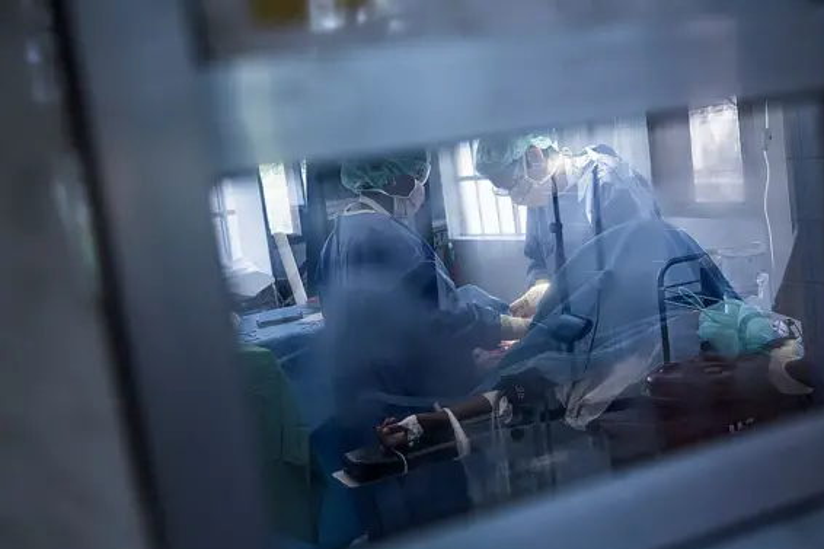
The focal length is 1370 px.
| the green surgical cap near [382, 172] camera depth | 12.6ft |
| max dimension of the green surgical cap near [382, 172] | 0.8ft |
